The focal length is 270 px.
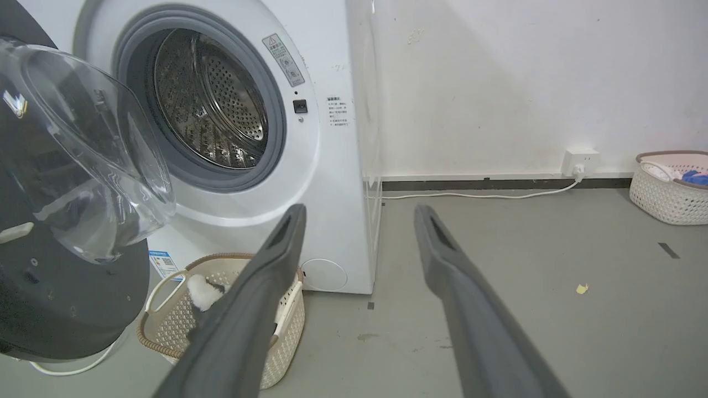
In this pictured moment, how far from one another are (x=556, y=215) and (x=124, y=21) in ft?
3.90

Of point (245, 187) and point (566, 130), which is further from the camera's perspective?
point (566, 130)

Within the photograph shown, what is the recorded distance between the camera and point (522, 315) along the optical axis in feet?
1.95

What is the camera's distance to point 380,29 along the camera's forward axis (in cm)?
82.8

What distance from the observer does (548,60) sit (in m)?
0.79

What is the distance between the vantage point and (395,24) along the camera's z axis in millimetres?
815

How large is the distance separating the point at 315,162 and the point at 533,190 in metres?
0.89

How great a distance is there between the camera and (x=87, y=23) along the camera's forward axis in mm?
438

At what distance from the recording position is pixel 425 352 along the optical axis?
55.9cm

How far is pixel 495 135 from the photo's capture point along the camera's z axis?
93.2 cm

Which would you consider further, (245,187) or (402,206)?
(402,206)

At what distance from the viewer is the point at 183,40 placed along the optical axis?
0.53 metres

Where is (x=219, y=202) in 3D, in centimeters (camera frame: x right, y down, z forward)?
(-29.3, 1.3, 59.8)

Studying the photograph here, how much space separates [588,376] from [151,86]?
1.03m

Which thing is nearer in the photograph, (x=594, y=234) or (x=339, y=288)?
(x=339, y=288)

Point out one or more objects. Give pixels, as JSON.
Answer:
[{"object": "door", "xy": [56, 287]}]

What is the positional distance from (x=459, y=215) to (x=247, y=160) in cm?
70.3

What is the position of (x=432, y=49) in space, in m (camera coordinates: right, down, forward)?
(0.250, -0.453, 0.832)
